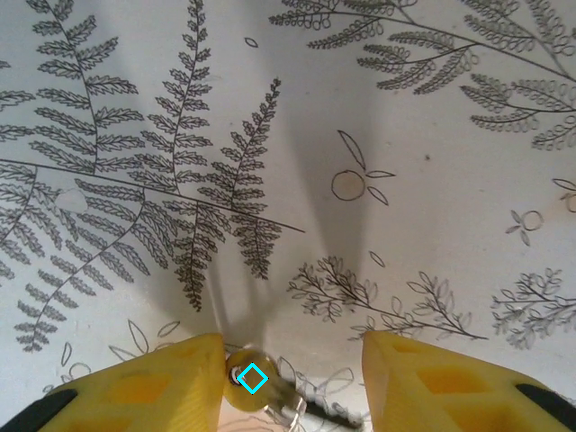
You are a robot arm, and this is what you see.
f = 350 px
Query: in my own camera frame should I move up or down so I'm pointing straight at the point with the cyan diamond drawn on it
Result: Down
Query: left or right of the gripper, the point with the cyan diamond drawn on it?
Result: Left
